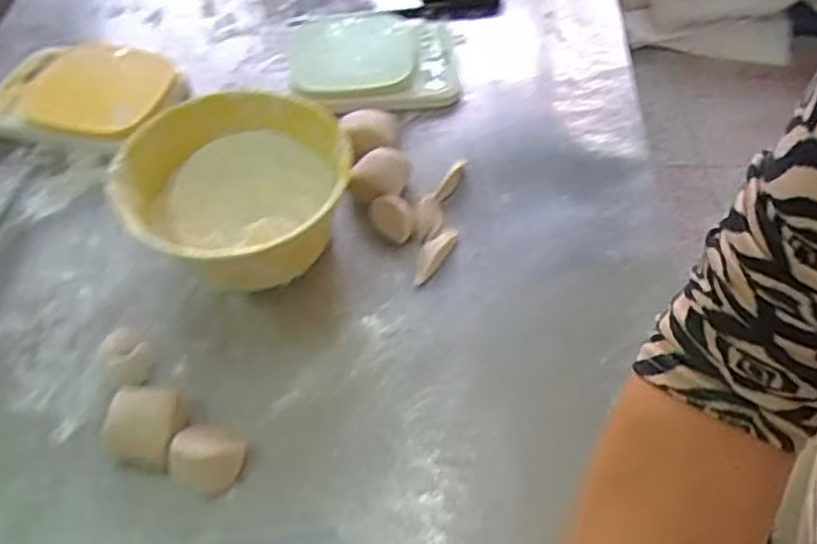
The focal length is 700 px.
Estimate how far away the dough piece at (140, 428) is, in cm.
56.3
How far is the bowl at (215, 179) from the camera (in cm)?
65.8
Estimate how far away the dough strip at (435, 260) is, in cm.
68.1
